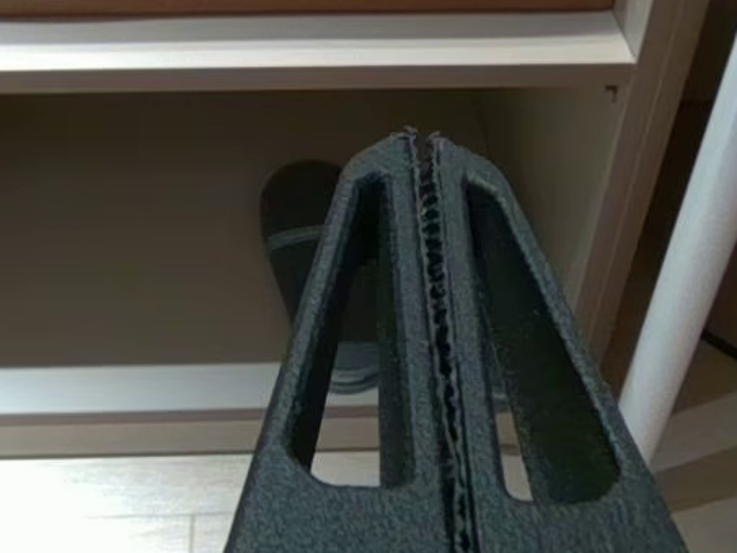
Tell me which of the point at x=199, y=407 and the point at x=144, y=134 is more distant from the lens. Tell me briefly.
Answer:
Looks like the point at x=144, y=134.
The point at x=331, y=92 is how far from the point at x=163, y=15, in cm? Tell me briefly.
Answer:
Approximately 51 cm.
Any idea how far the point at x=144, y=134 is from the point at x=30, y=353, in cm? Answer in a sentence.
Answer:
I get 30 cm.
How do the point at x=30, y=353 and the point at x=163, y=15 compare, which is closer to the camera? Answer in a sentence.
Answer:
The point at x=163, y=15 is closest.
